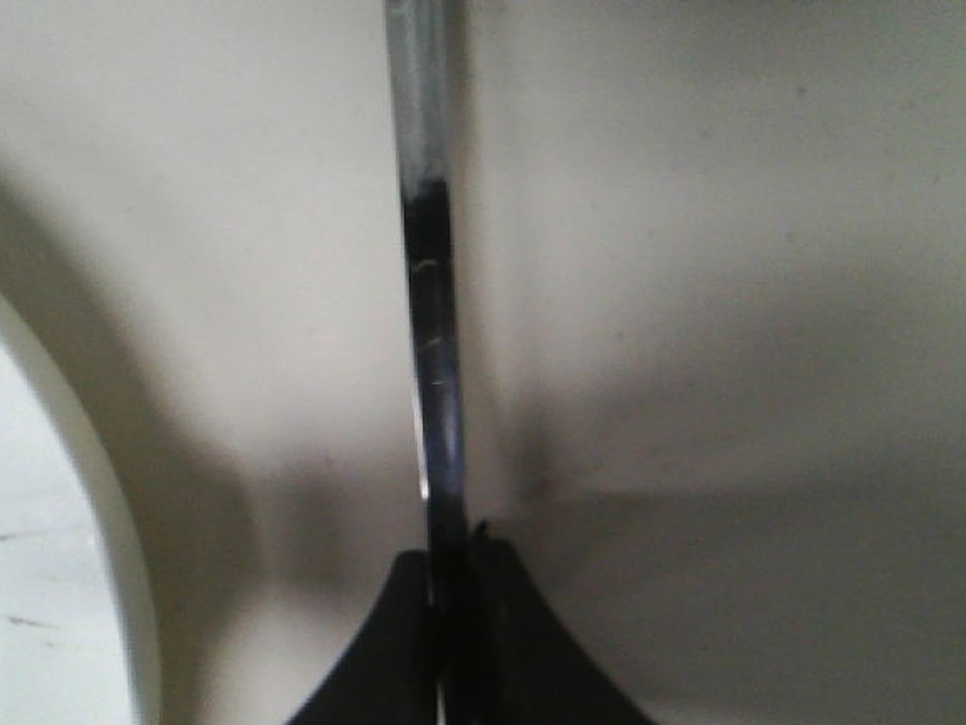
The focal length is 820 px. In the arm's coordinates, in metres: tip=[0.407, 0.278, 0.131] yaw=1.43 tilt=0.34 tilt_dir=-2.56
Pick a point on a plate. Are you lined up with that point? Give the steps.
Plate: at (31, 611)
Where the gripper would land: (472, 592)
Error right in the image ≈ -0.074 m
Error up in the image ≈ -0.006 m
Image right, in the arm's axes = (cos(yaw), sin(yaw)) = (cos(1.43), sin(1.43)) = (0.140, 0.990)
Image up, in the arm's axes = (-sin(yaw), cos(yaw)) = (-0.990, 0.140)
Move = error right × image right + error up × image up = -0.074 × (0.140, 0.990) + (-0.006) × (-0.990, 0.140) = (-0.004, -0.074) m
New position = tip + move = (0.407, 0.278) + (-0.004, -0.074) = (0.403, 0.204) m
Distance to move = √((-0.004)² + (-0.074)²) = 0.074 m
Lined up (within 0.02 m)? 0.074 ≥ 0.02, so no
